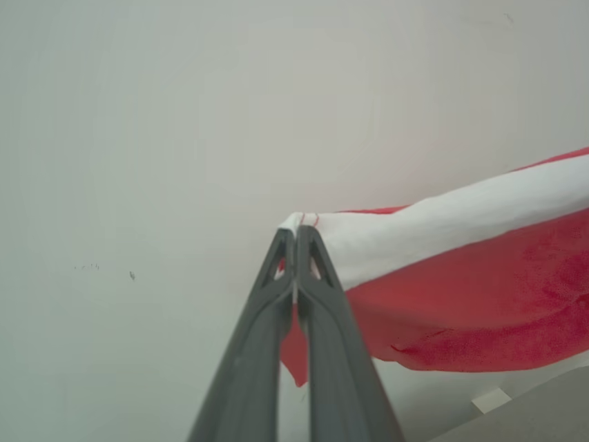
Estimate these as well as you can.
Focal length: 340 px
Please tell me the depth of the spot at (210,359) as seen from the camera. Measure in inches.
about 14.2 inches
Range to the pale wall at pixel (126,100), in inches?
about 10.0 inches
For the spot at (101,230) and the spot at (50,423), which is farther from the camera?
the spot at (50,423)
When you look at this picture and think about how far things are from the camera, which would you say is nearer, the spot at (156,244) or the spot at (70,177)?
the spot at (70,177)
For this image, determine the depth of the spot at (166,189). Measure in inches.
about 11.2 inches
